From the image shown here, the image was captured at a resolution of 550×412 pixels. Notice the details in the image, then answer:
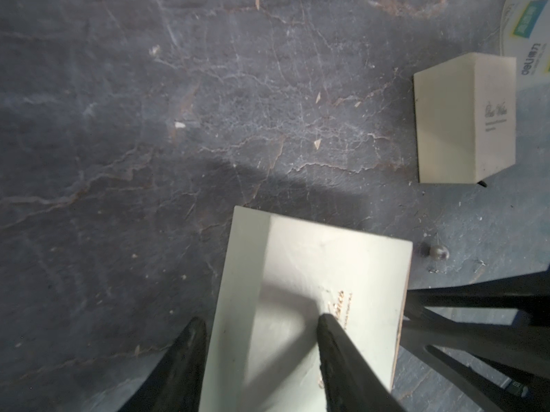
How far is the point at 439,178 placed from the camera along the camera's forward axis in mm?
183

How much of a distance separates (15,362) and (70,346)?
1.5 cm

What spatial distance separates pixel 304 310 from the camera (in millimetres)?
95

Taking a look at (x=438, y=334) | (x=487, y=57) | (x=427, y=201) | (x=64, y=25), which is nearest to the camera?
(x=64, y=25)

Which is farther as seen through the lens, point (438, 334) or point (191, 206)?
point (438, 334)

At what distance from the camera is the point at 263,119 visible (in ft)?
0.382

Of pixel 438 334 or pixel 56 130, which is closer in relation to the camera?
pixel 56 130

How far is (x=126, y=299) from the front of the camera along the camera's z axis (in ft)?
0.296

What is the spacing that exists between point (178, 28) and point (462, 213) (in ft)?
0.919

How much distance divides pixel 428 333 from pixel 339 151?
0.369ft

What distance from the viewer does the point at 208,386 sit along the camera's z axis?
0.327 ft

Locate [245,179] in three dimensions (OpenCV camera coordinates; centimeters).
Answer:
(-1.5, -1.2, 11.4)

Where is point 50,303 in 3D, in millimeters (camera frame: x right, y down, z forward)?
(-80, 32, 78)

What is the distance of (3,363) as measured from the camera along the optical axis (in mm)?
72

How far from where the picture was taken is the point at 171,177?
0.313 ft

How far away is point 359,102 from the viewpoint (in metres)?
0.153

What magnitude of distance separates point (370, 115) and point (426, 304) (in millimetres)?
122

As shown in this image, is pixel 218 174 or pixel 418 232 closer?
pixel 218 174

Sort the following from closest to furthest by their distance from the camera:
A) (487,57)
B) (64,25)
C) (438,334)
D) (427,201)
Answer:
(64,25) < (438,334) < (487,57) < (427,201)

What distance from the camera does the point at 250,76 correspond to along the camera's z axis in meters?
0.111

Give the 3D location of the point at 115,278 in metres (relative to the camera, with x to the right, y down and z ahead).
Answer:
(-0.063, 0.026, 0.088)

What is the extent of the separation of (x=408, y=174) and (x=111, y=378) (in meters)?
0.214

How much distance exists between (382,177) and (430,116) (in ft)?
0.195
